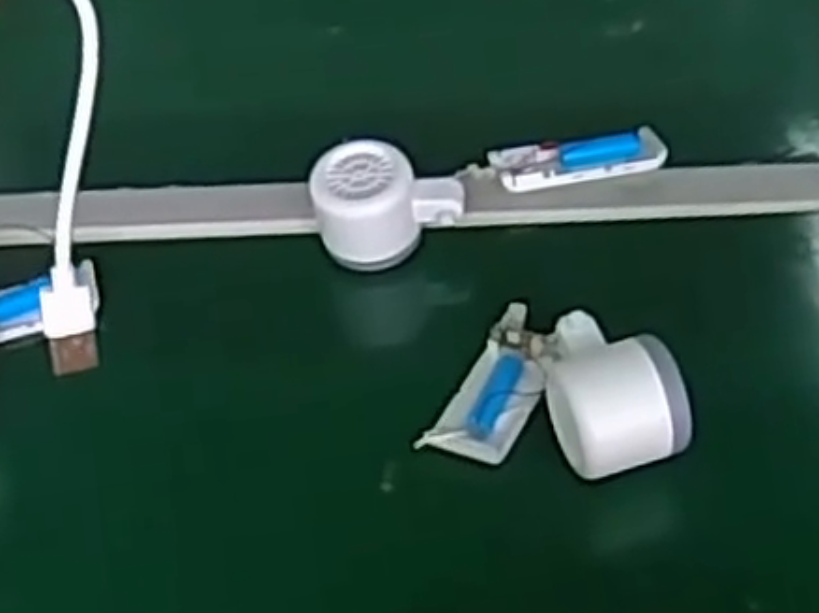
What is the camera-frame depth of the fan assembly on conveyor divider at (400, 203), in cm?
73.1
